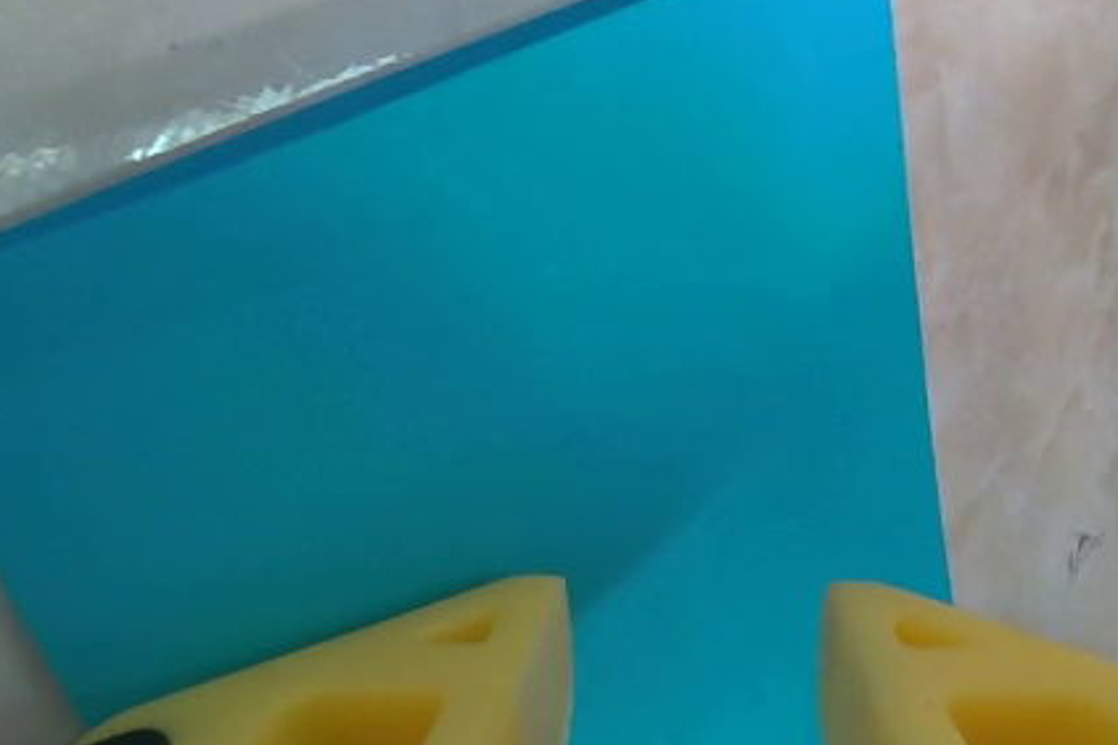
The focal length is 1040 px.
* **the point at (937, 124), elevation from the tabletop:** 0.00 m
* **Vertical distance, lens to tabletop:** 0.07 m
